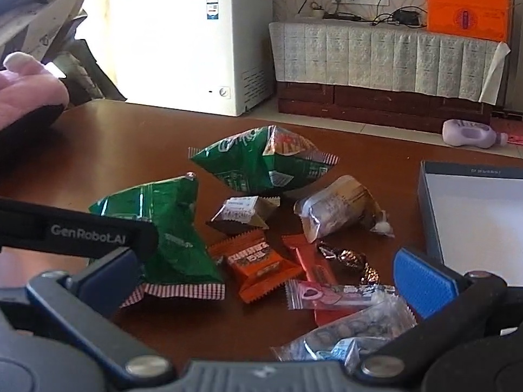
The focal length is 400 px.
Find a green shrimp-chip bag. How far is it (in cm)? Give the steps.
Position in the image: (267, 160)
Edges: (256, 128), (273, 194)
Size in the image = √((273 - 256)² + (194 - 128)²) = 68 px
True size ≈ 7.4 cm
Distance from the camera = focal length · true size / size in the image = 400 · 7.4 / 68 = 43.5 cm
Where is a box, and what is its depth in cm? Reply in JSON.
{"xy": [508, 221], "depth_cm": 37.2}
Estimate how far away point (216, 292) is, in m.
0.303
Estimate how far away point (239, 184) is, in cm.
45.9
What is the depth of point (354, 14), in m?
2.284
